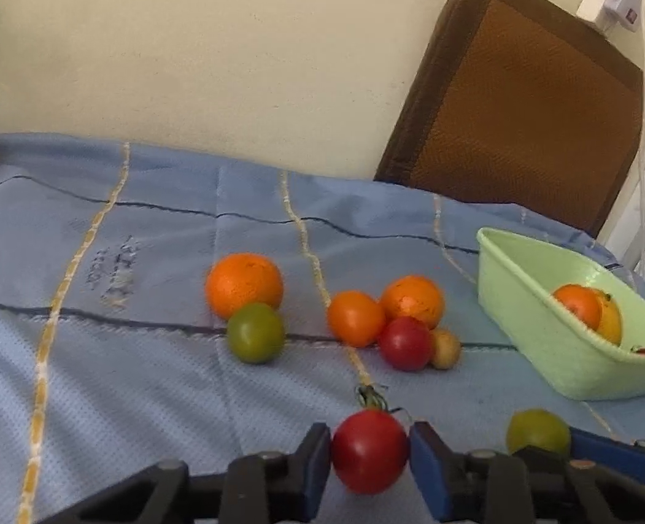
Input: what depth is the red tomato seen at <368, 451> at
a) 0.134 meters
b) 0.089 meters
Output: a) 0.134 meters
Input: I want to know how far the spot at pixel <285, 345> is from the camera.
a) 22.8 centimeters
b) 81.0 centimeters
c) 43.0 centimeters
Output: a) 22.8 centimeters
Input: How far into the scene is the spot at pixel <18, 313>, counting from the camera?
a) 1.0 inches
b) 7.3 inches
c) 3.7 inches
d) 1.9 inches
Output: b) 7.3 inches
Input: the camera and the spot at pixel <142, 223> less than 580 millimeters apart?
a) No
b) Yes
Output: b) Yes
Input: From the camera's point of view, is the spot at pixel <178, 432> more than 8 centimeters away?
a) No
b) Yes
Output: b) Yes
